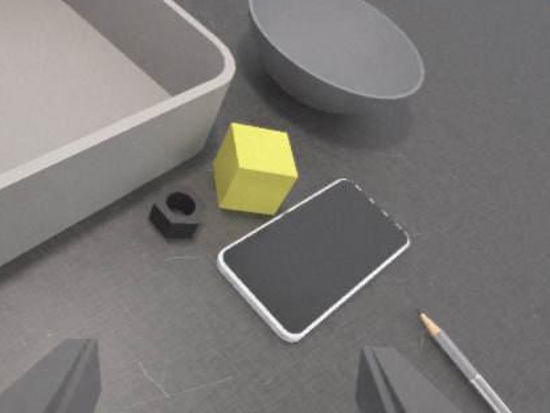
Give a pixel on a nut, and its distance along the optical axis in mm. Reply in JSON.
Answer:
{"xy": [180, 203], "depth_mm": 373}

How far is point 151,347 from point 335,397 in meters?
0.116

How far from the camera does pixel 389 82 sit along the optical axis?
1.813 ft

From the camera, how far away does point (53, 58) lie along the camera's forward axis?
420mm

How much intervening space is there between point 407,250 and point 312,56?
23.7 cm

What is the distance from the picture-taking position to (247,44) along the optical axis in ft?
1.804

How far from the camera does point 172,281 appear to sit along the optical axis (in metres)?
0.338

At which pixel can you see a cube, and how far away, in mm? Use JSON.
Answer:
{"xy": [254, 170], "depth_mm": 369}

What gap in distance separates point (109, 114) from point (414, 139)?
30.1 cm

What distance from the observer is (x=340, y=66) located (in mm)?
580

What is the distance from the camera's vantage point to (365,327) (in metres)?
0.377

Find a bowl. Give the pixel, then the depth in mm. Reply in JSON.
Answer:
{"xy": [331, 46], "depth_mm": 585}

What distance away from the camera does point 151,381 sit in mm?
290

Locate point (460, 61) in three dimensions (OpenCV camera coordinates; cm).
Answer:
(22.9, -17.8, 71.8)

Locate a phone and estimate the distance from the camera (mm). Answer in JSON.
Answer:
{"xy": [312, 257], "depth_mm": 388}

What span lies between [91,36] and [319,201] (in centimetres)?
23.4

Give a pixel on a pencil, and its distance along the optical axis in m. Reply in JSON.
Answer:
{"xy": [489, 397], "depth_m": 0.372}

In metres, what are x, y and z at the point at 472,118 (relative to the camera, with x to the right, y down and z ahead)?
(0.216, -0.095, 0.633)

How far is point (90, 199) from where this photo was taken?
0.330 meters
